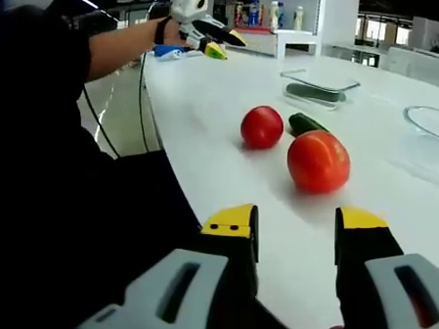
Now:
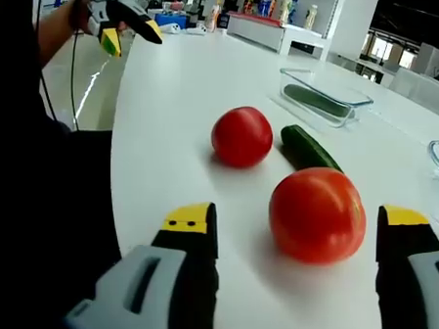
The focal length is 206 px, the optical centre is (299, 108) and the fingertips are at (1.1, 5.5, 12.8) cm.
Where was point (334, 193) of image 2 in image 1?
[325, 144]
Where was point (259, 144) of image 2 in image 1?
[275, 129]
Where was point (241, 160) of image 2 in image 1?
[264, 142]
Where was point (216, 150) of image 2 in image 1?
[245, 139]
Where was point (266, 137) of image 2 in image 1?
[279, 124]
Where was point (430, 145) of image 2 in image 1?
[405, 110]
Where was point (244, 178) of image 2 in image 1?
[268, 153]
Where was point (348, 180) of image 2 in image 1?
[334, 137]
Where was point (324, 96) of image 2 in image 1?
[318, 88]
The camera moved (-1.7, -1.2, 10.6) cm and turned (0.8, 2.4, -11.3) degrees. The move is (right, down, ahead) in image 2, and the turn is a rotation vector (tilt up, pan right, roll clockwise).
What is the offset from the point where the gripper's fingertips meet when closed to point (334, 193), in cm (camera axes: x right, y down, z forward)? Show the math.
Same point in image 1: (325, 144)
Lens distortion: too large to triangulate
Estimated depth ≈ 12.5 cm
Right of the camera ≈ 2.3 cm
Down from the camera ≈ 5.5 cm
From the fingertips = (right, down, depth) - fingertips = (2.3, 5.5, 12.5) - (1.1, 5.5, 12.8) = (1.2, 0.0, -0.3) cm
Between the fingers? yes
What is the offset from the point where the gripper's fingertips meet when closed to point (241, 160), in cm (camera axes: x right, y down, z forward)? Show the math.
Same point in image 1: (264, 142)
Lens distortion: too large to triangulate
Estimated depth ≈ 20.9 cm
Right of the camera ≈ -6.1 cm
Down from the camera ≈ 5.5 cm
From the fingertips = (right, down, depth) - fingertips = (-6.1, 5.5, 20.9) - (1.1, 5.5, 12.8) = (-7.2, 0.0, 8.1) cm
Between the fingers? no
